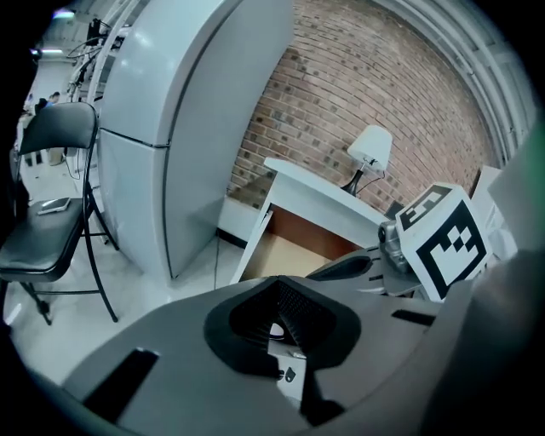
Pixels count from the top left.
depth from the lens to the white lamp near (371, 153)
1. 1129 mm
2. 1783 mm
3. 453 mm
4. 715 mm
3
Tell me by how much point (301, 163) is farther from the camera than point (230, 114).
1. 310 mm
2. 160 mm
1
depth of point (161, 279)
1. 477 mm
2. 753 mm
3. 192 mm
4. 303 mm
1
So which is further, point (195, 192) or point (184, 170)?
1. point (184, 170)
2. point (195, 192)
2
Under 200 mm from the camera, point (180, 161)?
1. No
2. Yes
1
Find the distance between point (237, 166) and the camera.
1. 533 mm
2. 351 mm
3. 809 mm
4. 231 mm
3
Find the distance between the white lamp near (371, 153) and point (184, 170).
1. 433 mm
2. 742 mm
2
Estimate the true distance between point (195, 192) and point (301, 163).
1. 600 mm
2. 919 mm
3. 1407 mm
1
